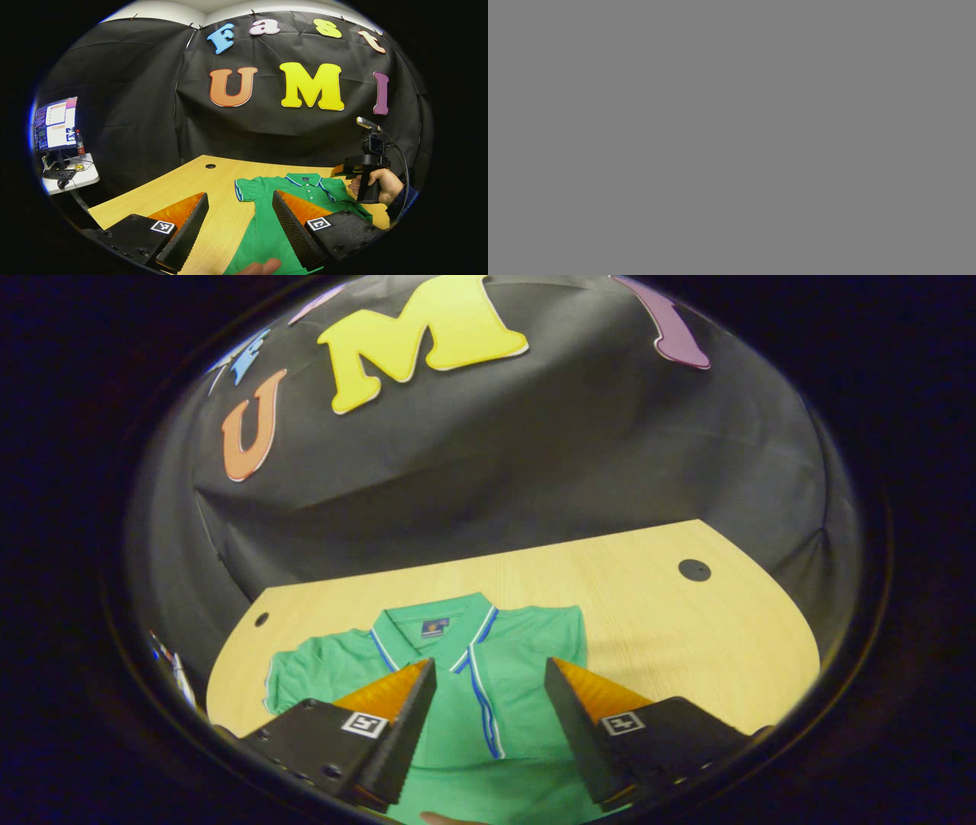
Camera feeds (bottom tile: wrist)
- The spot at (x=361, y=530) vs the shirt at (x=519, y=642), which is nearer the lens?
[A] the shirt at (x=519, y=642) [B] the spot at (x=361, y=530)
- [A] the shirt at (x=519, y=642)
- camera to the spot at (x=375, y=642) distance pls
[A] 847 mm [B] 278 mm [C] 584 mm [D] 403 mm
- [B] 278 mm
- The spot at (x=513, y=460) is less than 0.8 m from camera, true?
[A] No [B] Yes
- [B] Yes
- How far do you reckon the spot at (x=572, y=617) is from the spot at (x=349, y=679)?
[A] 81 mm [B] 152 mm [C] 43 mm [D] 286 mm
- [D] 286 mm
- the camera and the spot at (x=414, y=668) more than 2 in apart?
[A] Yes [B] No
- [A] Yes
